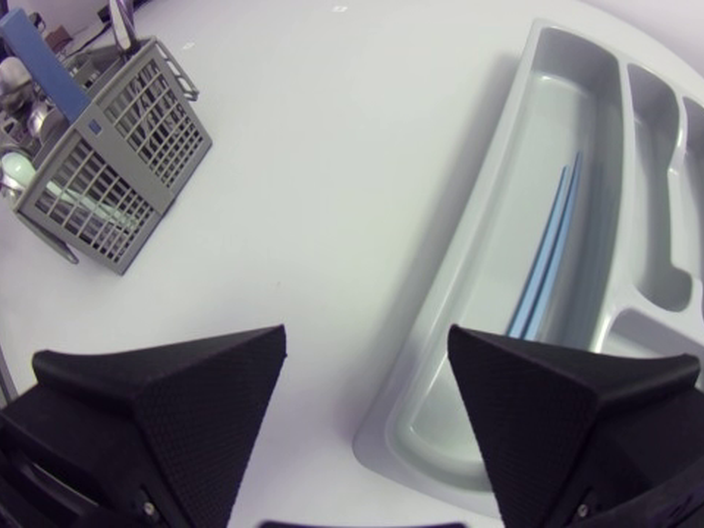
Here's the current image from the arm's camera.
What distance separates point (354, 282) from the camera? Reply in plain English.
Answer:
About 19.8 cm.
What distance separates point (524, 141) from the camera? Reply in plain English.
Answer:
About 21.7 cm.
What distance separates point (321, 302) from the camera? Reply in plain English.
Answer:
About 19.6 cm.
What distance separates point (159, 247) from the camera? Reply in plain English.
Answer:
About 23.3 cm.
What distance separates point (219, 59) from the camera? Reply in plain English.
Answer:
About 33.5 cm.
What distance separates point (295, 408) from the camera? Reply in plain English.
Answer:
About 17.4 cm.
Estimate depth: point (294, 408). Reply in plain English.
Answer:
It's roughly 17.4 cm from the lens.
